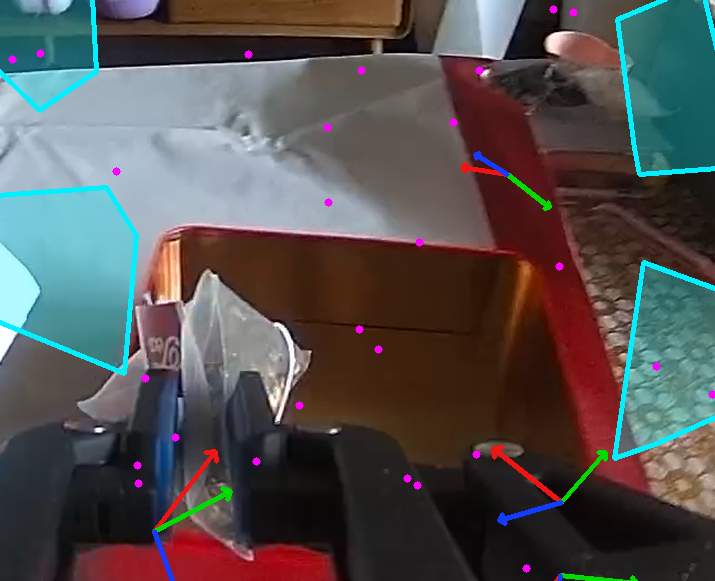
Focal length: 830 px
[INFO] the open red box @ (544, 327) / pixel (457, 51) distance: 60 inches
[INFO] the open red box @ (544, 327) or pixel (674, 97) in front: the open red box @ (544, 327)
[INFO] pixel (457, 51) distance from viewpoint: 70 inches
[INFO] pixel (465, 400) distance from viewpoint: 16 inches
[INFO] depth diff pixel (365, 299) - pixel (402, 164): -5 inches
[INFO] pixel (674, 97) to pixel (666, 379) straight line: 8 inches
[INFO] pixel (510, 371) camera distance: 16 inches
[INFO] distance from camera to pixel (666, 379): 16 inches
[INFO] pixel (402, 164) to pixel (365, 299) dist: 6 inches
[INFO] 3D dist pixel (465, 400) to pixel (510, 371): 1 inch
